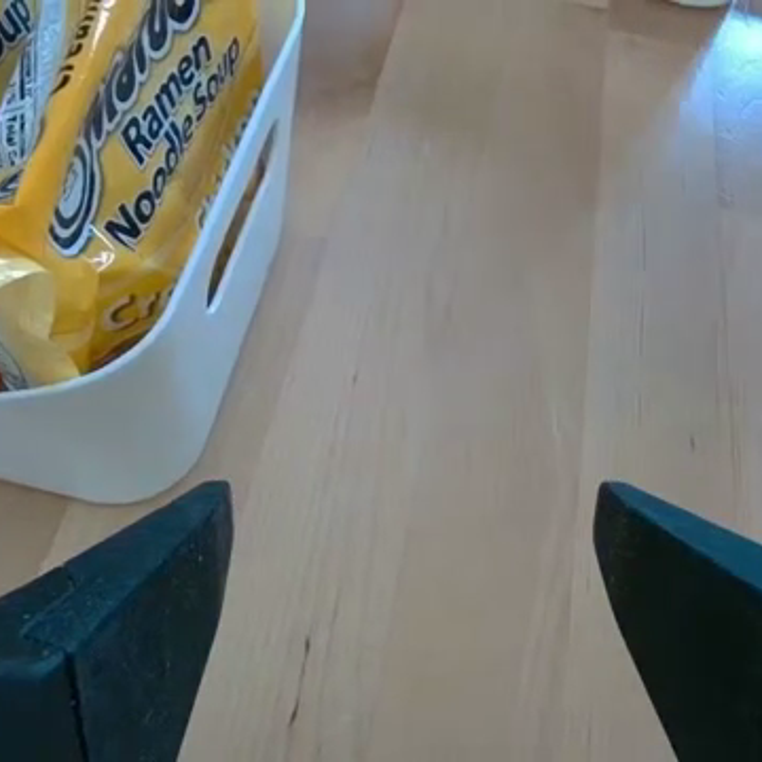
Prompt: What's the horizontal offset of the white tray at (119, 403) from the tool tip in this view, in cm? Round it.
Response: Left 6cm

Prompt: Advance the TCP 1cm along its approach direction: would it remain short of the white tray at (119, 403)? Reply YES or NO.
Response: YES

